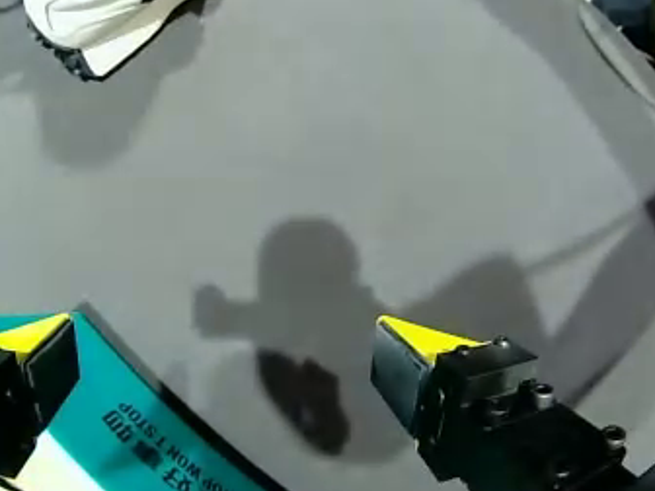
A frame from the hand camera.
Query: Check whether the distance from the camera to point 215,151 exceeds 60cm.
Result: No.
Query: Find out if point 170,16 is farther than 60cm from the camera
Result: No.
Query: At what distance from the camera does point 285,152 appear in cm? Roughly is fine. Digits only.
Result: 31
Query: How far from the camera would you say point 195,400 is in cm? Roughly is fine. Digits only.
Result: 28
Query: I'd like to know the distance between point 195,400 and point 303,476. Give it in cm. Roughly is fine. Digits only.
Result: 10
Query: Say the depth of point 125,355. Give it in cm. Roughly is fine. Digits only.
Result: 28
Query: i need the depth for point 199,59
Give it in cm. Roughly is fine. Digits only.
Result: 31
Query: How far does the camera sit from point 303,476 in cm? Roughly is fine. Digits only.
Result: 29
